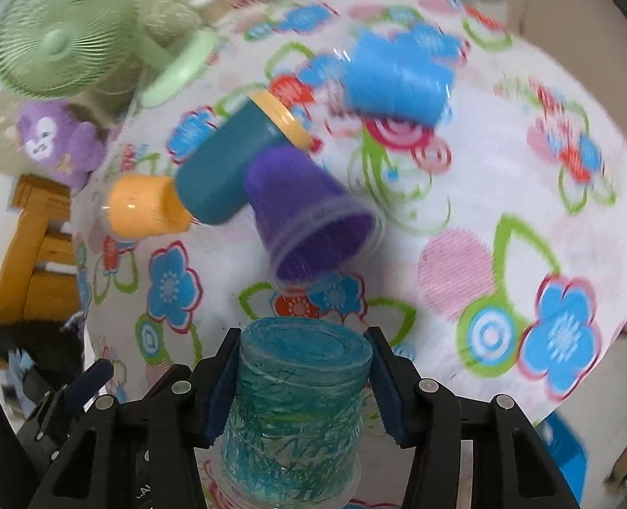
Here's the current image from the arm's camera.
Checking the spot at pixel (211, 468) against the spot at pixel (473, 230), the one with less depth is the spot at pixel (473, 230).
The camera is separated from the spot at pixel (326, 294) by 19.2cm.
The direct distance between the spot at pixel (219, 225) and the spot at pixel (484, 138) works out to 24.0cm.
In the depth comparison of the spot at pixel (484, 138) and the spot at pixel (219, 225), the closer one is the spot at pixel (484, 138).
